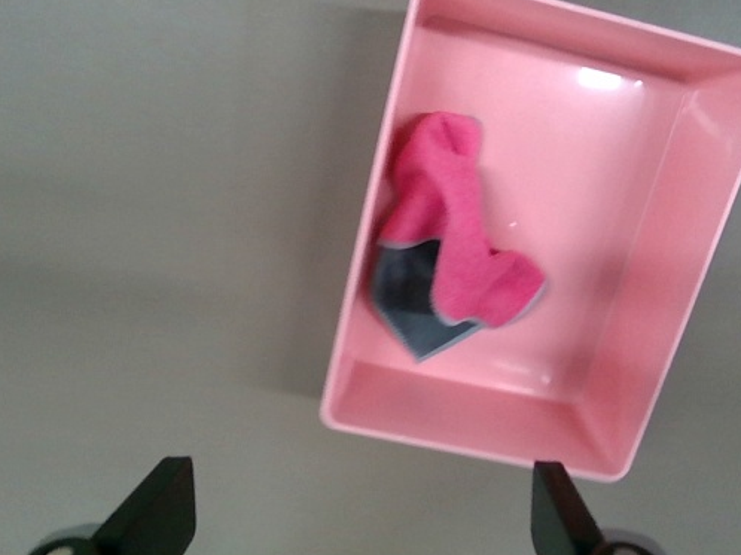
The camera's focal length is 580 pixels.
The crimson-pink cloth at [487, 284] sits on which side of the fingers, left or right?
right
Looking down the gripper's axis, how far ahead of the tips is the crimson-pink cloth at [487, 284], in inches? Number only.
11.8
